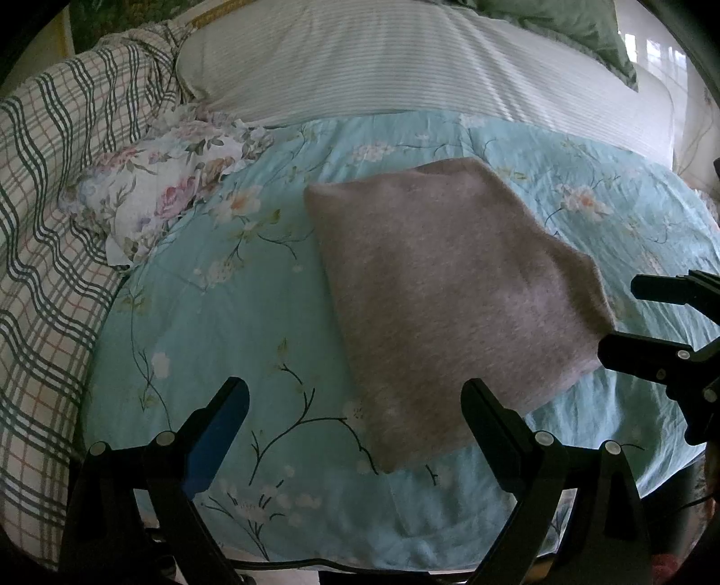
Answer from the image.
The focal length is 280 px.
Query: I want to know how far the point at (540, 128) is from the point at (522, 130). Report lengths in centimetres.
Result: 8 centimetres
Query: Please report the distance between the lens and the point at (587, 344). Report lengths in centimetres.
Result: 17 centimetres
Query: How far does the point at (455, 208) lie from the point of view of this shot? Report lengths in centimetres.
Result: 26 centimetres
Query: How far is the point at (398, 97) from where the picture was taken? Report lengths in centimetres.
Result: 48 centimetres
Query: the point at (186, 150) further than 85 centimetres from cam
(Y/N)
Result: N
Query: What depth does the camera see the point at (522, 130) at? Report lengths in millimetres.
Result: 448 millimetres
